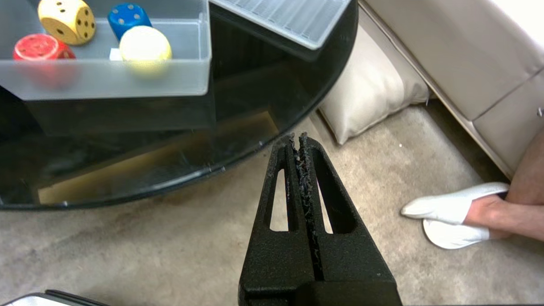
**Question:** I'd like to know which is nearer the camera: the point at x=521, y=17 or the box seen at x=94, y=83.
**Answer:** box seen at x=94, y=83

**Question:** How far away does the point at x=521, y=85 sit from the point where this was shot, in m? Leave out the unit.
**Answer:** 0.660

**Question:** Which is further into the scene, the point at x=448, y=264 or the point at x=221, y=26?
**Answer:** point at x=448, y=264

